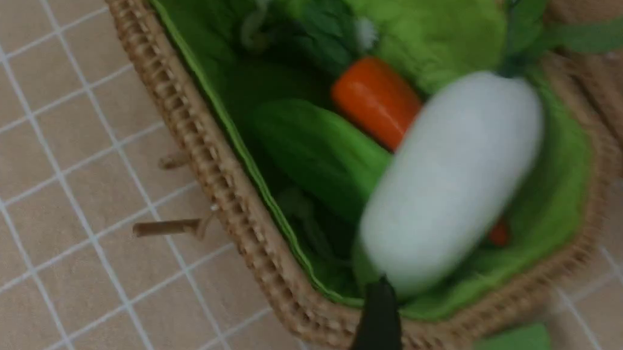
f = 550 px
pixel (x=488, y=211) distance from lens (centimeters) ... 27.7
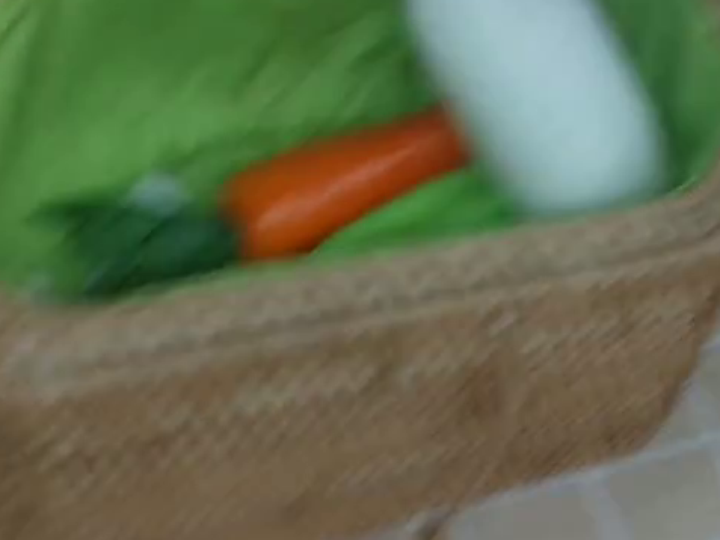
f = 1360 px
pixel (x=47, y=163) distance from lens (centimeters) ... 46.3
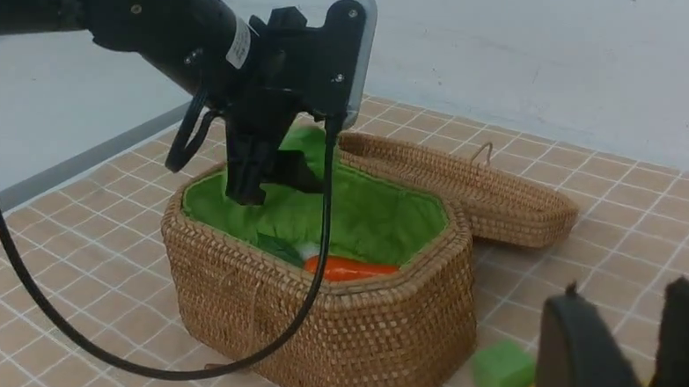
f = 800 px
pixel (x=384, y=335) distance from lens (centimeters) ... 60.6
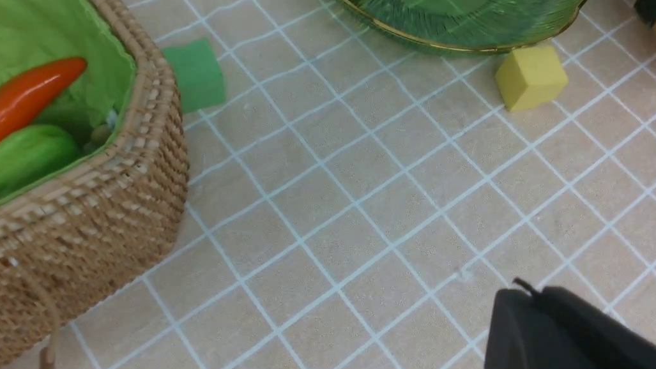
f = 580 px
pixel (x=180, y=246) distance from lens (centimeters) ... 36.8
